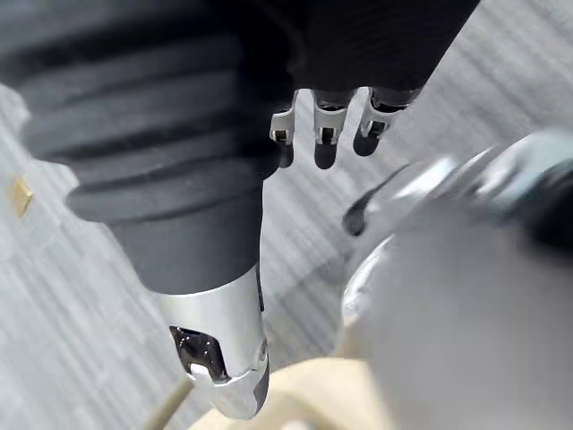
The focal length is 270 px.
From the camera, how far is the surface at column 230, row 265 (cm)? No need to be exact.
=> 7cm
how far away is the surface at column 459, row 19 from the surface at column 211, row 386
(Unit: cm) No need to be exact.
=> 12cm
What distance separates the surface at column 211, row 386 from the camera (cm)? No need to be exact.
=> 8cm
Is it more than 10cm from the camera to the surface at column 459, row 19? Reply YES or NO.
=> NO
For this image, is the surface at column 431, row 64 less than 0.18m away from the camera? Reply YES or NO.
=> YES
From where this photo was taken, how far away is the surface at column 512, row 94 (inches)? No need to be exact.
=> 20in
